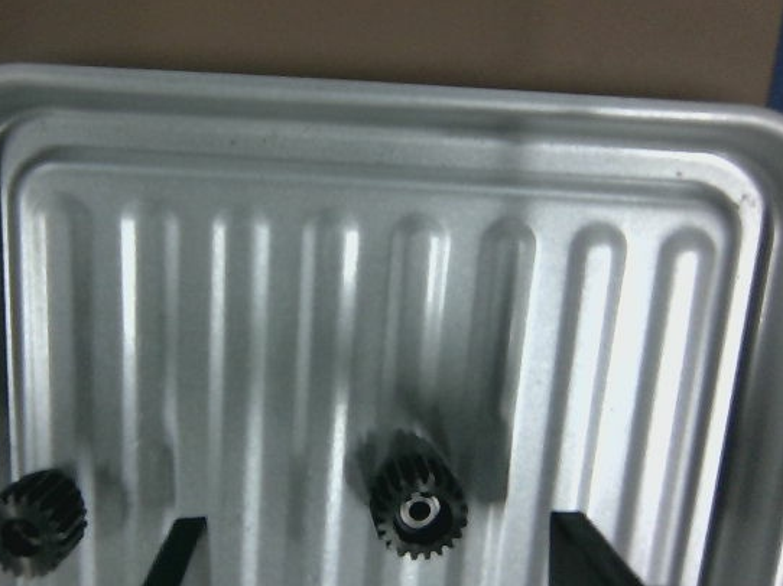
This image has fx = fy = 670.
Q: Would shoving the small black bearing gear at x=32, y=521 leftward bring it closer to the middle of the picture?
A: no
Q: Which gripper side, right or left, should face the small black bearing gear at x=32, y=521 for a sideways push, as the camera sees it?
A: left
